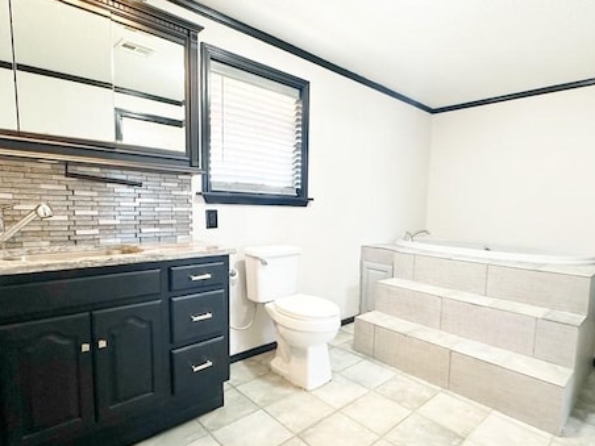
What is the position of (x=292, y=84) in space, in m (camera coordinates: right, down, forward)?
(-0.01, -1.01, 2.52)

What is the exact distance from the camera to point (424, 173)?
3.70 meters

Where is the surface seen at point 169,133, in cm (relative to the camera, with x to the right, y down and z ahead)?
(-70, -50, 199)

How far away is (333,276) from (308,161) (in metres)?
1.01

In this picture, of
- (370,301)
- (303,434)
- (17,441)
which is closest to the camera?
(17,441)

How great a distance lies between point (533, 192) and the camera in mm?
2943

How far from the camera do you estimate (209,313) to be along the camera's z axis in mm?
1750

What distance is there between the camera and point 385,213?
10.7 ft

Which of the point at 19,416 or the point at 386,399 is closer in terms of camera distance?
the point at 19,416

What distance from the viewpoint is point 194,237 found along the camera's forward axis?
213 cm

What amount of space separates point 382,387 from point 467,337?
660 mm

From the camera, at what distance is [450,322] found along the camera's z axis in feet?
6.99

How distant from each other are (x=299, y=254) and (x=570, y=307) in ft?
5.88

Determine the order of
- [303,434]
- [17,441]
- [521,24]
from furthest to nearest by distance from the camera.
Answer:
[521,24]
[303,434]
[17,441]

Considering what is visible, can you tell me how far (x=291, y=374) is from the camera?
207 centimetres

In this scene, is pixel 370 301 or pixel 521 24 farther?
pixel 370 301

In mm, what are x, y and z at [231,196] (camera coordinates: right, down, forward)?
(-410, -162, 2221)

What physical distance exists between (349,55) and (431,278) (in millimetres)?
1853

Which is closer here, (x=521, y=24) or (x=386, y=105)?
(x=521, y=24)

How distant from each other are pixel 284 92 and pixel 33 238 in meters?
1.75

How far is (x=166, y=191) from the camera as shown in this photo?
2018 millimetres

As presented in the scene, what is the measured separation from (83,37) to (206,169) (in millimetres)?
813

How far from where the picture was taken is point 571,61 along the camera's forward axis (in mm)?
2363
